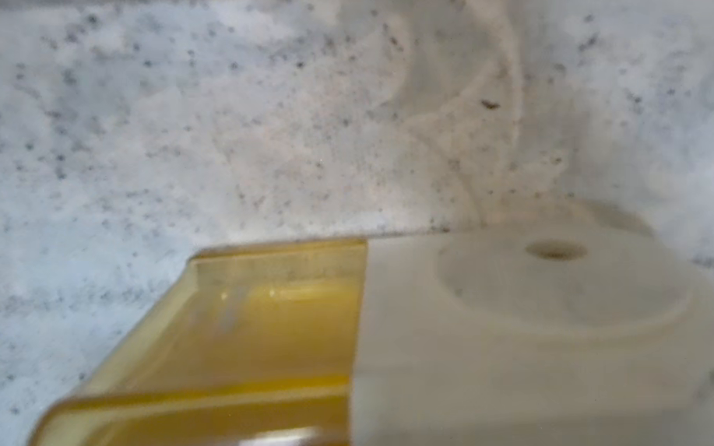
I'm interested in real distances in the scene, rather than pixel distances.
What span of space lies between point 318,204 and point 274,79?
25 millimetres

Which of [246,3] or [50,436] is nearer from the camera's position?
[50,436]

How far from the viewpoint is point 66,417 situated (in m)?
0.068

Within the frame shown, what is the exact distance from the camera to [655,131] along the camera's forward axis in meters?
0.099

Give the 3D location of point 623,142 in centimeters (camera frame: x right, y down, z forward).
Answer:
(5.5, -1.6, 10.0)

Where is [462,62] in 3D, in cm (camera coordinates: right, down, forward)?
(2.1, -2.9, 9.8)

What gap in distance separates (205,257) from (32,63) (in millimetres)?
46

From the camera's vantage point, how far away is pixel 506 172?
10.4cm

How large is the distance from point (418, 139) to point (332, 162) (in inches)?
0.69

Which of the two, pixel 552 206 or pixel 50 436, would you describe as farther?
pixel 552 206

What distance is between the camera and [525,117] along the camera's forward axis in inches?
3.93

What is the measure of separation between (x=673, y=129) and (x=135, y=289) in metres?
0.114

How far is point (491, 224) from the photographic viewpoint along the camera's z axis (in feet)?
0.352

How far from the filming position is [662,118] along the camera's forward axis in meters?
0.098

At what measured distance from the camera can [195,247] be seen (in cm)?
11.3

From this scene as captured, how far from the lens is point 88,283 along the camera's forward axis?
117 mm
